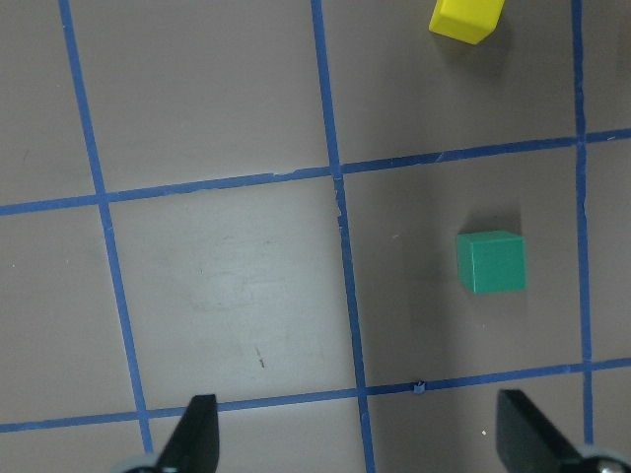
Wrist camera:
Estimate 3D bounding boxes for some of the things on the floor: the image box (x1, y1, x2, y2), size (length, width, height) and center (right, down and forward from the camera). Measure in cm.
- green cube: [456, 231, 526, 294]; [5.3, 5.2, 5.0]; [16.6, 2.1, 44.2] cm

